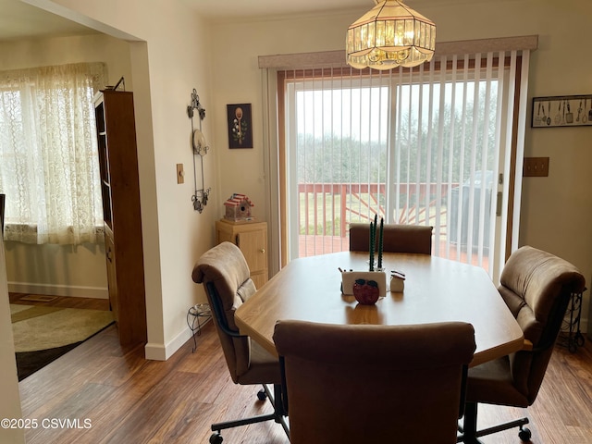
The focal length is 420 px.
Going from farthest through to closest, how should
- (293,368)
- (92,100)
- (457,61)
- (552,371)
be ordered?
(92,100), (457,61), (552,371), (293,368)

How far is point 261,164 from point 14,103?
7.86ft

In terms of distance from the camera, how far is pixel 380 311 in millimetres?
1544

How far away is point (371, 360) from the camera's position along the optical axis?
39.5 inches

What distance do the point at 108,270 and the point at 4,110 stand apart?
1.92 meters

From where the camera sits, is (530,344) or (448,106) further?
(448,106)

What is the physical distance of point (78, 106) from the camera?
12.0ft

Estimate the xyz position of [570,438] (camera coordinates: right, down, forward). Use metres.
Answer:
(1.30, 1.03, 1.97)

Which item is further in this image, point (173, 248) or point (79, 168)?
point (79, 168)

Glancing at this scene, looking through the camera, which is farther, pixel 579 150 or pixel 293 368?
pixel 579 150

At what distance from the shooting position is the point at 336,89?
3293mm

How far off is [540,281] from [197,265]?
4.40ft

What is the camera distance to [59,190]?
384 centimetres

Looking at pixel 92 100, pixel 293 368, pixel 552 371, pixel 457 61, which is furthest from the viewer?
pixel 92 100

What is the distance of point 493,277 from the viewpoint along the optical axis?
3201 millimetres

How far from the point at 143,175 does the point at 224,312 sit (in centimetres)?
136

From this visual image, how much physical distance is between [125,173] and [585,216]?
10.8ft

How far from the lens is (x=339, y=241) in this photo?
347cm

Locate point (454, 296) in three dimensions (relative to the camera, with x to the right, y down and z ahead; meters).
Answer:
(0.65, 0.31, 1.70)

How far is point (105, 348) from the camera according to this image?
299 centimetres

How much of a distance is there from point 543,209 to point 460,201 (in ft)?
1.95

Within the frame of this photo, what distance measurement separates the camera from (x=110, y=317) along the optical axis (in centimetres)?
357

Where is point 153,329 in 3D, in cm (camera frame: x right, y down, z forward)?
(-97, 73, 281)
